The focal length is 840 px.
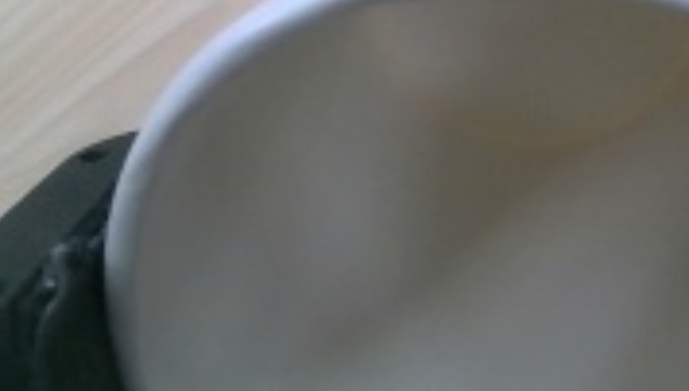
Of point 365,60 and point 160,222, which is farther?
point 365,60

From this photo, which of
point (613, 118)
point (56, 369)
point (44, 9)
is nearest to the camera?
point (56, 369)

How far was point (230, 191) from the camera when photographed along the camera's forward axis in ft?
0.298

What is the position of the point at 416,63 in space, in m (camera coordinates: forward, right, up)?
(0.136, 0.012, 0.022)

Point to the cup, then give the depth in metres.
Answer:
(551, 276), 0.110 metres

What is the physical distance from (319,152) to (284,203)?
1.3 cm

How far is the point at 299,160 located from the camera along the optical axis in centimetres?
10.5

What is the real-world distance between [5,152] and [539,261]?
14.9 centimetres

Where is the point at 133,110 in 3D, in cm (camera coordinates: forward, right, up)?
(21.5, -5.3, 2.2)

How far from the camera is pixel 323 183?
0.110 m

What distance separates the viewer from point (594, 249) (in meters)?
0.108

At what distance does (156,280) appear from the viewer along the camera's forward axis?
80 mm

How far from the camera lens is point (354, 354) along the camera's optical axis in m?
0.100

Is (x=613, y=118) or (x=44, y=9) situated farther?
(x=44, y=9)

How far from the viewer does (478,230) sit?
120 mm

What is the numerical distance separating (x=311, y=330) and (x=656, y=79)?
6.0 centimetres

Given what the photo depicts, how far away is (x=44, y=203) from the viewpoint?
0.267 ft

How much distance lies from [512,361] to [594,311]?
0.012m
